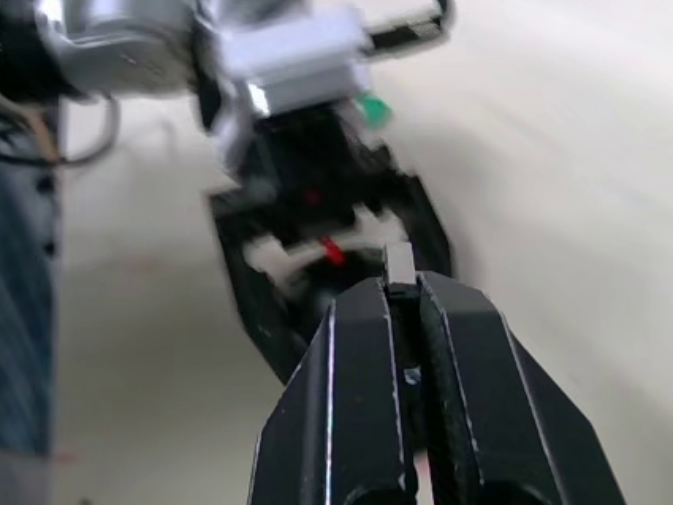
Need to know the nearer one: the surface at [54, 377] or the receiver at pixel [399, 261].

the receiver at pixel [399, 261]

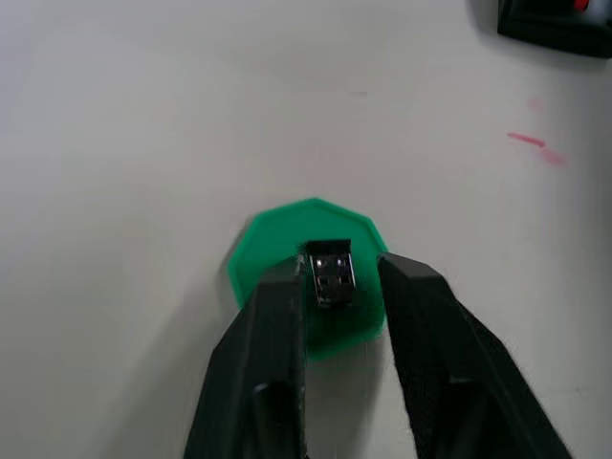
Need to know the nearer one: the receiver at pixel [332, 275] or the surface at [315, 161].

the receiver at pixel [332, 275]

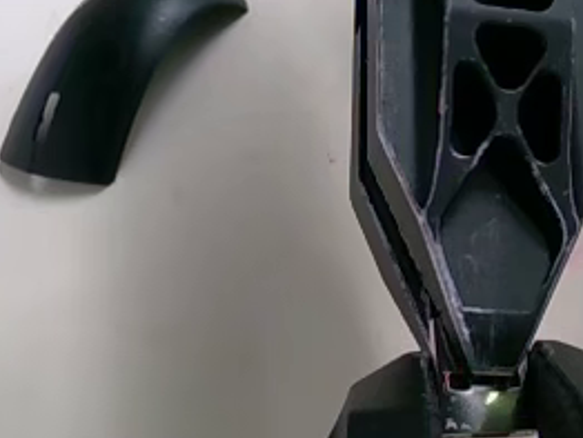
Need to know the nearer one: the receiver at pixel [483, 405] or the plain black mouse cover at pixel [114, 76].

the receiver

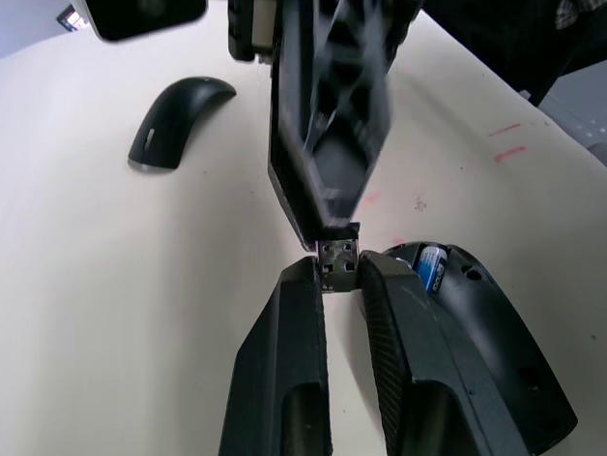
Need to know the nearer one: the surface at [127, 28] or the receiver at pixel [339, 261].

the receiver at pixel [339, 261]

